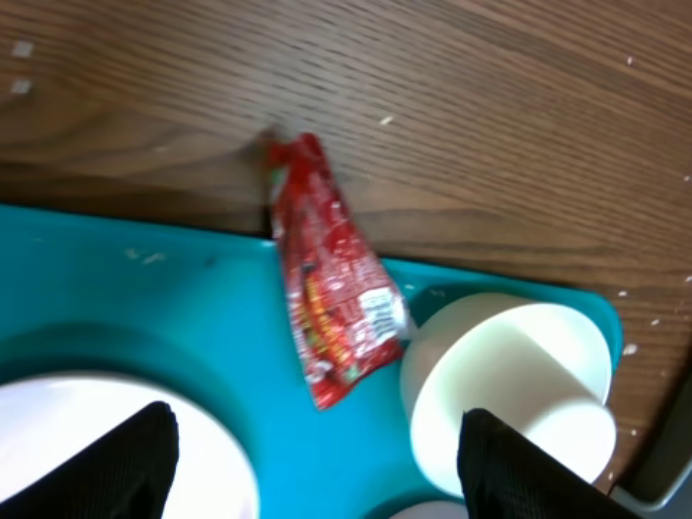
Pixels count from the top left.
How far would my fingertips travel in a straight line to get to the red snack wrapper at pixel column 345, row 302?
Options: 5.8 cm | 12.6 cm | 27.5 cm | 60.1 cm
12.6 cm
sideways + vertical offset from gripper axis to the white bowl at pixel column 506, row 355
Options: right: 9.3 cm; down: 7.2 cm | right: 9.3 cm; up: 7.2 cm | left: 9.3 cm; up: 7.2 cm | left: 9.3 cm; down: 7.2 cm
right: 9.3 cm; down: 7.2 cm
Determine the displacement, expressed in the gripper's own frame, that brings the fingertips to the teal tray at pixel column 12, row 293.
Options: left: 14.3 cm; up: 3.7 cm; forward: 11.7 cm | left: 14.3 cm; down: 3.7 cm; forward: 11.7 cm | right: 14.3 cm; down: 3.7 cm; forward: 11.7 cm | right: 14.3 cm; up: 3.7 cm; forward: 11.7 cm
left: 14.3 cm; down: 3.7 cm; forward: 11.7 cm
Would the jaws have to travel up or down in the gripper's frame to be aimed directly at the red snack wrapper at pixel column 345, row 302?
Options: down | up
down
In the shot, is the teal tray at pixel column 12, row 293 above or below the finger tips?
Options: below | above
above
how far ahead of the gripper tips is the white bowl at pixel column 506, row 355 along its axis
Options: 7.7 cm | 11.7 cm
11.7 cm
